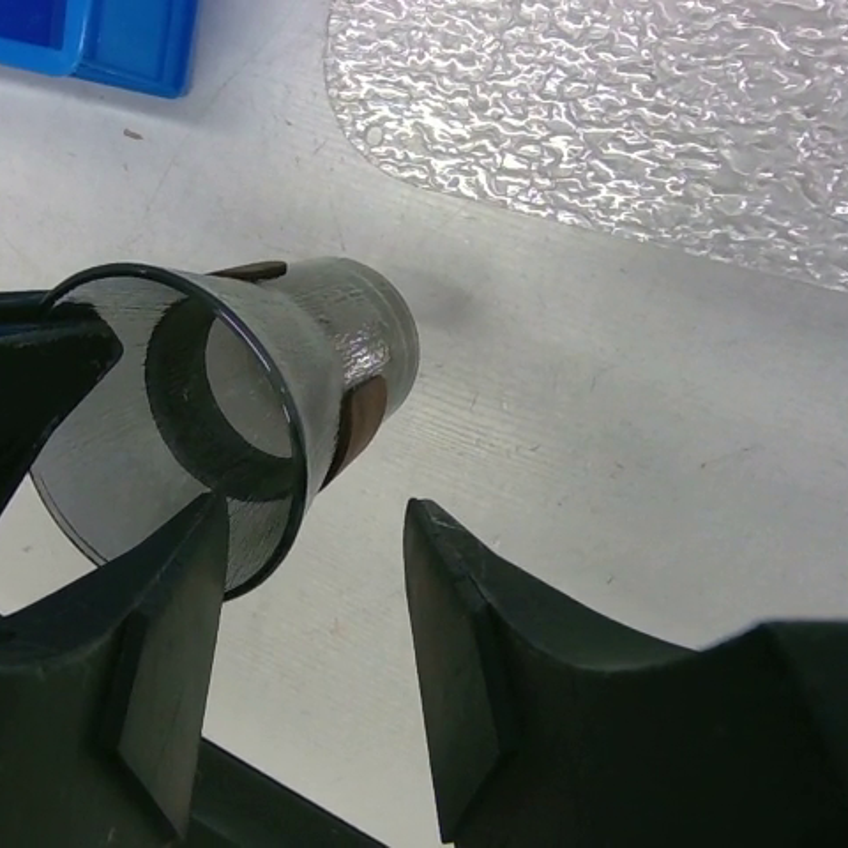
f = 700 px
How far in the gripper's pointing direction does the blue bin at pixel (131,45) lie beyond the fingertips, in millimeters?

approximately 241 millimeters

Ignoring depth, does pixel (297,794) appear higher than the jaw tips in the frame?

no

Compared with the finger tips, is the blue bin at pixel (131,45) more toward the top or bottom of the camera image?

top

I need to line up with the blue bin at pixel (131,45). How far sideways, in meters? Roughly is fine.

0.08 meters left

